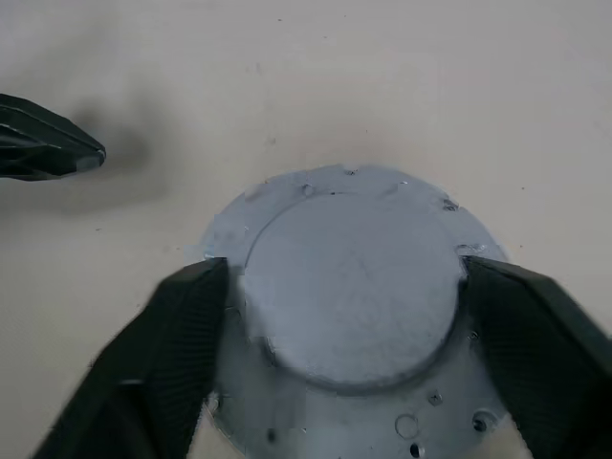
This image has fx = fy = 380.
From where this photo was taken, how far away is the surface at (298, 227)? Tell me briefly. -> About 10 cm.
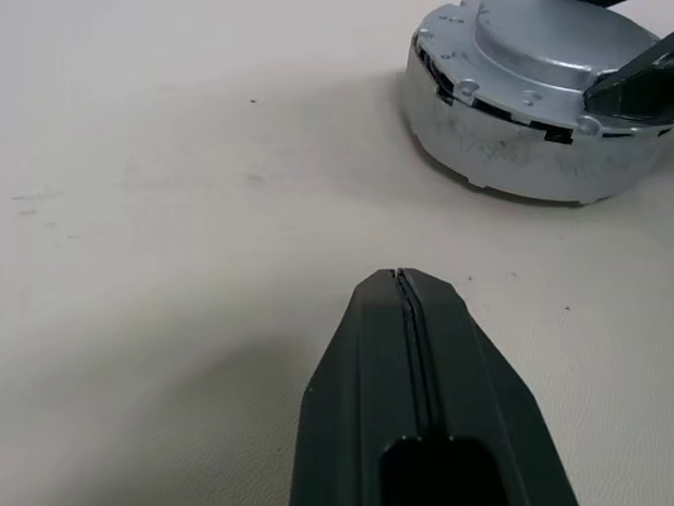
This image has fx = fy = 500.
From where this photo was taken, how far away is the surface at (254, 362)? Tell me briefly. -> About 12 cm.
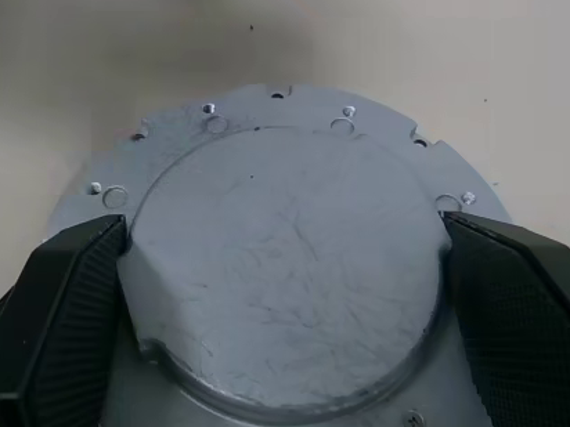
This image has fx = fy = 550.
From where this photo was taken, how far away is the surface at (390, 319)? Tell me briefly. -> About 9 cm.
